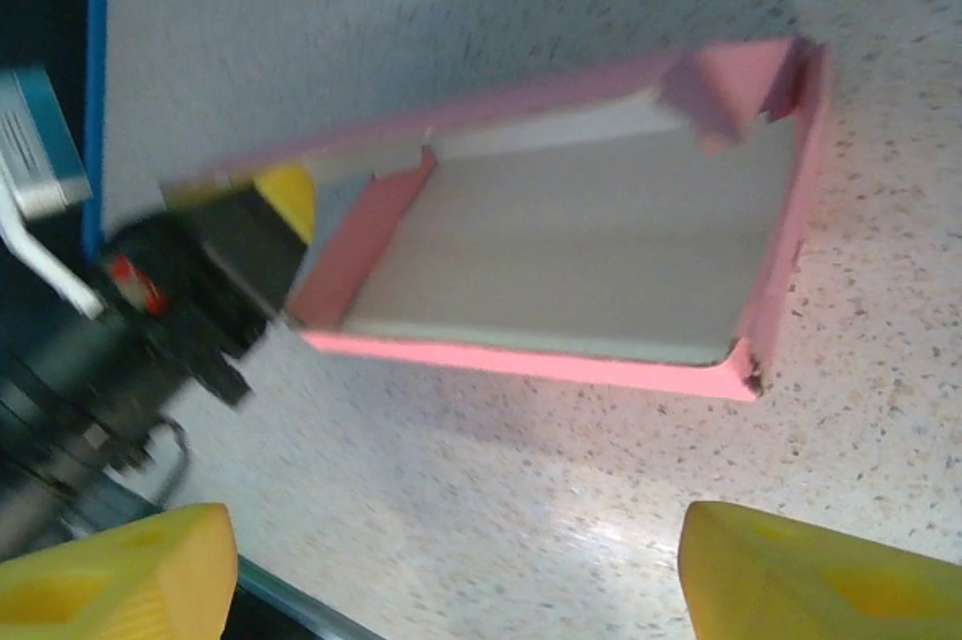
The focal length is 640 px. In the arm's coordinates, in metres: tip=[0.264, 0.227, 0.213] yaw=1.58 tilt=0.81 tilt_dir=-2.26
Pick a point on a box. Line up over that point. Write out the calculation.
Box: at (594, 225)
Where the gripper would land: (775, 396)
Gap right in the picture: about -0.056 m
Gap up in the picture: about 0.070 m
Picture right, in the arm's axes = (cos(yaw), sin(yaw)) = (cos(1.58), sin(1.58)) = (-0.009, 1.000)
Picture up, in the arm's axes = (-sin(yaw), cos(yaw)) = (-1.000, -0.009)
Move = gap right * picture right + gap up * picture up = -0.056 * (-0.009, 1.000) + 0.070 * (-1.000, -0.009) = (-0.069, -0.057) m
Target = tip + move = (0.264, 0.227) + (-0.069, -0.057) = (0.195, 0.170) m
Length of the move = sqrt((-0.069)^2 + (-0.057)^2) = 0.089 m
Lined up before moving (within 0.02 m)? 0.089 >= 0.02, so no
